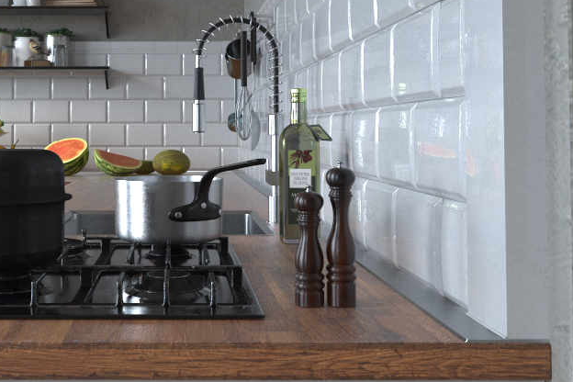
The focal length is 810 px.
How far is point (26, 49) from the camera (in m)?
4.060
